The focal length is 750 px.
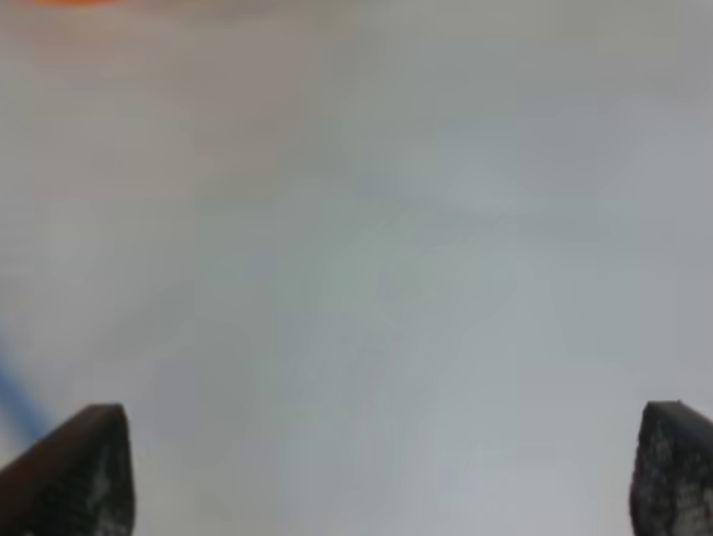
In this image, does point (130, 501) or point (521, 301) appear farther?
point (521, 301)

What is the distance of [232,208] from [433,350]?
8.0 centimetres

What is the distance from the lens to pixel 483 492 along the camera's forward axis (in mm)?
241

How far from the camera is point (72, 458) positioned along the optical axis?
0.10m

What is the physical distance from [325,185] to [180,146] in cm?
5.3

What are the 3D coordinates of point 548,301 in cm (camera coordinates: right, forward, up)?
(5.5, 21.6, -0.9)

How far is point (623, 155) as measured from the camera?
0.648ft

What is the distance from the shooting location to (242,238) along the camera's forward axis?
24.9 centimetres

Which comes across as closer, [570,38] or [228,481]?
[570,38]

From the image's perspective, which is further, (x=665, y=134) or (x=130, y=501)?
(x=665, y=134)

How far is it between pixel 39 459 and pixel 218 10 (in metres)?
0.17

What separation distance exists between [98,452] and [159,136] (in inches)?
6.51

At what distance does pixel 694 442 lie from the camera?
101 millimetres

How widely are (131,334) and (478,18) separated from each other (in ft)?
0.54

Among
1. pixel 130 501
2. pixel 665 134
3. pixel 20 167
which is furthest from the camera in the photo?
pixel 20 167

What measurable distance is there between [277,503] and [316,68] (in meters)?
0.15

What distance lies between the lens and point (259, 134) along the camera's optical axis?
0.777 ft

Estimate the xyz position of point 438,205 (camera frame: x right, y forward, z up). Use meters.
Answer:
(0.024, 0.221, 0.018)

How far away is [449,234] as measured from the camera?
22.2 cm

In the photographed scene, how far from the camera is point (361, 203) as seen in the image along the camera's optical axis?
0.753ft

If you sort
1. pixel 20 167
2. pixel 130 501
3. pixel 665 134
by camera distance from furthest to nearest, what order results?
pixel 20 167 → pixel 665 134 → pixel 130 501

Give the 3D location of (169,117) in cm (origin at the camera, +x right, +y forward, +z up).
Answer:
(-6.1, 24.7, 4.9)

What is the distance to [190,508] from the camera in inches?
11.39
